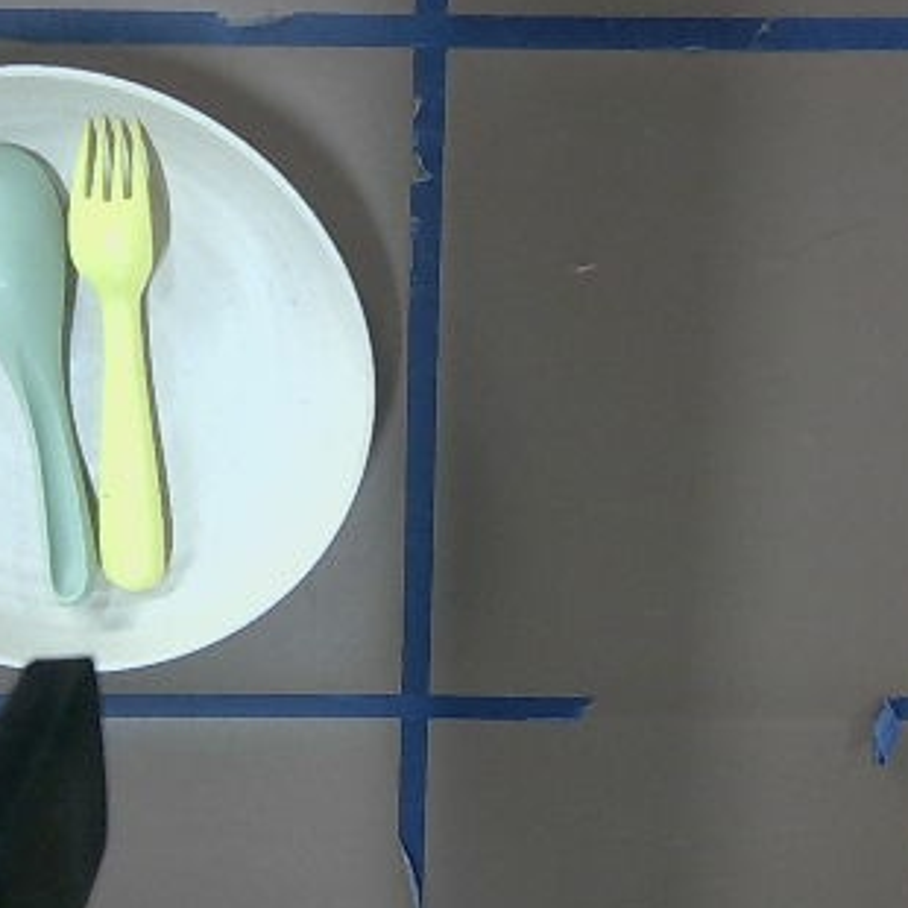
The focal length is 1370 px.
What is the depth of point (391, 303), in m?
0.437
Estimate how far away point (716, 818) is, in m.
0.504
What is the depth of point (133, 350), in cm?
42.8
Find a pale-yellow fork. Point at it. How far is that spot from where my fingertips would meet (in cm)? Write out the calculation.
Where the fingertips would meet: at (509, 685), depth ~ 15.9 cm
Pale-yellow fork: at (127, 385), depth ~ 43.1 cm
Ahead = object depth - fingertip depth = 43.1 - 15.9 = 27.2 cm
Right of the fingertips ~ -10.1 cm
Down from the fingertips ~ -2.8 cm
Straight-line distance = sqrt(ahead**2 + right**2 + down**2) = sqrt(27.2**2 + (-10.1)**2 + (-2.8)**2) = 29.1 cm
